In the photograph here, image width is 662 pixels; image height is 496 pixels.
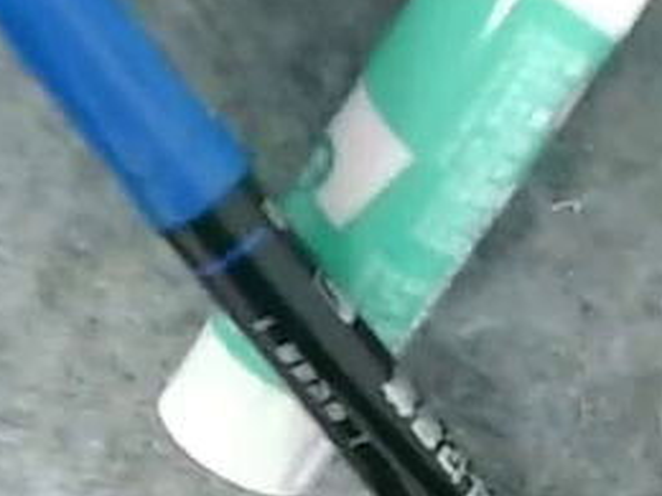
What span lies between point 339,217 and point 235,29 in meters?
0.027

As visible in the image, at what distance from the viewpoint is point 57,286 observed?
14.0cm

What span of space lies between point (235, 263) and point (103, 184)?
0.112 ft

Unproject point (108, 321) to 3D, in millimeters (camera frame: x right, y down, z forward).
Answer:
(-26, 9, 140)

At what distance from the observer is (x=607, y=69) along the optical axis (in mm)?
128

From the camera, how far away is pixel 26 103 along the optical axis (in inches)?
5.32

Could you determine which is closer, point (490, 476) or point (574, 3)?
point (574, 3)

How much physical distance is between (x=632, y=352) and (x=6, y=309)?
0.074 meters

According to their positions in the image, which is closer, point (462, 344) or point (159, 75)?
point (159, 75)

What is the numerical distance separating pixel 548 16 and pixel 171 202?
0.040m

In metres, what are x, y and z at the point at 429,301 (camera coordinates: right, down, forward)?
(0.010, 0.006, 0.121)

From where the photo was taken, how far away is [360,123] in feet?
0.389

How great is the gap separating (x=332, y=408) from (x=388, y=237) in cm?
1.8

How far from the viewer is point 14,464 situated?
0.145m

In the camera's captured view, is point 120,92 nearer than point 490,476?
Yes

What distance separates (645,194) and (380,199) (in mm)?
34

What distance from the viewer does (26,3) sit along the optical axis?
101 millimetres

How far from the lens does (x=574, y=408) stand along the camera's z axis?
13.8 cm

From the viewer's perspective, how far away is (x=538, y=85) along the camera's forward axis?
0.114m

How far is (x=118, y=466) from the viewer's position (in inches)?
5.69

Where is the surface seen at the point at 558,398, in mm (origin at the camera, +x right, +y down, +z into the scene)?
(28, 18, 137)
